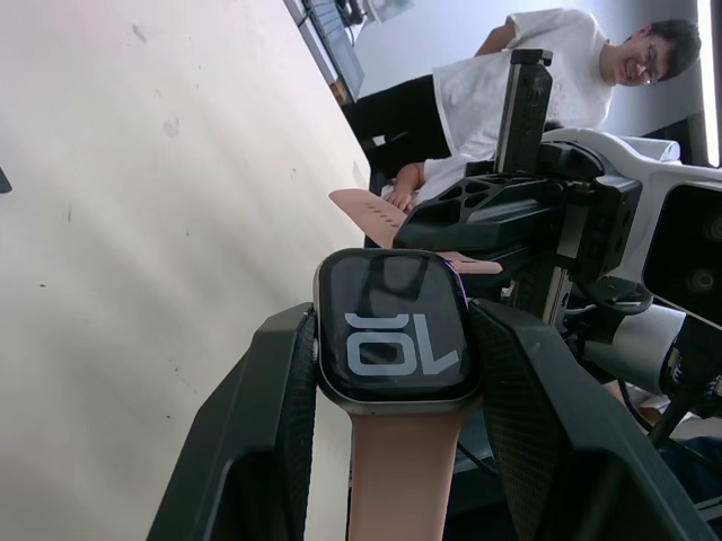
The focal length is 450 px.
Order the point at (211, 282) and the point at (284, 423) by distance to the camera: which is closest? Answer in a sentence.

The point at (284, 423) is closest.

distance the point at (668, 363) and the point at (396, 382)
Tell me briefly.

approx 28.3 centimetres

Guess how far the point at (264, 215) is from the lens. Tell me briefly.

Approximately 30.7 centimetres.

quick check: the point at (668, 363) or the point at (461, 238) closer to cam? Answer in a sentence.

The point at (461, 238) is closest.

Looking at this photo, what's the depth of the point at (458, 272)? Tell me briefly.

About 11.5 centimetres.

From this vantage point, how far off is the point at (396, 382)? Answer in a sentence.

It's roughly 8.8 centimetres from the lens.

